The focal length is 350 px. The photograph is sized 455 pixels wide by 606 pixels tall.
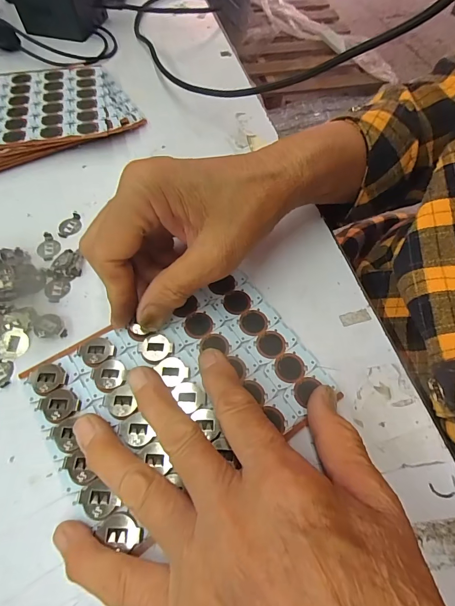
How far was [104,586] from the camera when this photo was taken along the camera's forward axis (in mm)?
140

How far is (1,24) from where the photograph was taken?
36.6cm

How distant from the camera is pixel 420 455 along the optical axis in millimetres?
189

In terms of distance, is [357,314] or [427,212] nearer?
[427,212]

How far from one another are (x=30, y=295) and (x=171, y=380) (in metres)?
0.11

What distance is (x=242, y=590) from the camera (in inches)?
4.60

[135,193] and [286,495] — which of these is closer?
[286,495]

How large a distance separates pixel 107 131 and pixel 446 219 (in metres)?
0.27

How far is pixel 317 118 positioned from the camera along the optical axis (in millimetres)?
1617

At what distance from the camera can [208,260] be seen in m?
0.19

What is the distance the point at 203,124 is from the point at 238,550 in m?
0.34

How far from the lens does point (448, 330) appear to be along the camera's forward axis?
0.17 metres

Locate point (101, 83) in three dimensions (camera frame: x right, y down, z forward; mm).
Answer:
(-121, -211, 335)

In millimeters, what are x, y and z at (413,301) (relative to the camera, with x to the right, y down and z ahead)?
(101, -1, 190)

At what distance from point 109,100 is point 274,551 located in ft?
1.20

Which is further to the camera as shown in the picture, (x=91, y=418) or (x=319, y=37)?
(x=319, y=37)

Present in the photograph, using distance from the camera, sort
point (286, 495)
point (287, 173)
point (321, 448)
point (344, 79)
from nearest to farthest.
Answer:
1. point (286, 495)
2. point (321, 448)
3. point (287, 173)
4. point (344, 79)

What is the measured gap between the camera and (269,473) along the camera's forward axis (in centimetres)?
12.9

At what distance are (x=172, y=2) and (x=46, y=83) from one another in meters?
0.25

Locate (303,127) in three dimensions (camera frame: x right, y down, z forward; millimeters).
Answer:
(356, -819, 1626)

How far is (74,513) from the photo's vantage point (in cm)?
17.1

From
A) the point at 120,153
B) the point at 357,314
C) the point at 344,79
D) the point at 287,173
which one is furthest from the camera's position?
the point at 344,79

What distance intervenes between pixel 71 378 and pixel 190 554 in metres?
0.12
